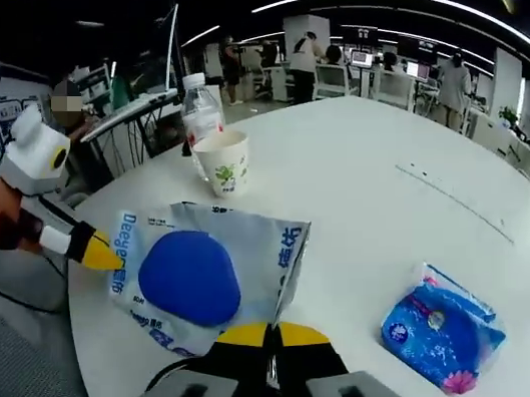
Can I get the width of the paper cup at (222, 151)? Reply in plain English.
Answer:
65 mm
